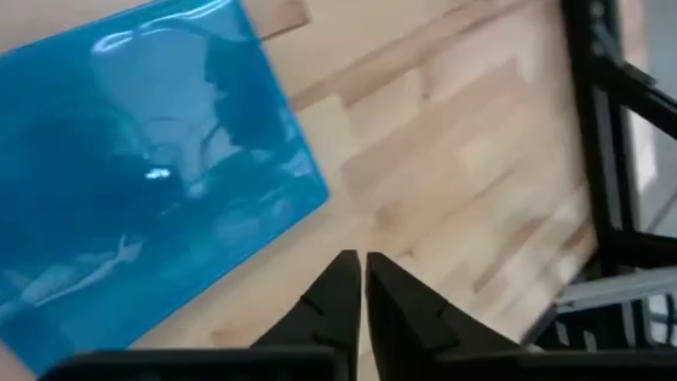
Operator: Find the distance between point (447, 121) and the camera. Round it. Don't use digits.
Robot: Thirty-one centimetres
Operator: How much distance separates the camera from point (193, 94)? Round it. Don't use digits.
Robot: Twenty centimetres
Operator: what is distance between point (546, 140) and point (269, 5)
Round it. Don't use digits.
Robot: Thirty-one centimetres
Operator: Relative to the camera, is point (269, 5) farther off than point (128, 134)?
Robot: Yes
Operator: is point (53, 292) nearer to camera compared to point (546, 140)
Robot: Yes
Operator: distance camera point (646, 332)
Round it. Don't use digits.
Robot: Fifty-five centimetres
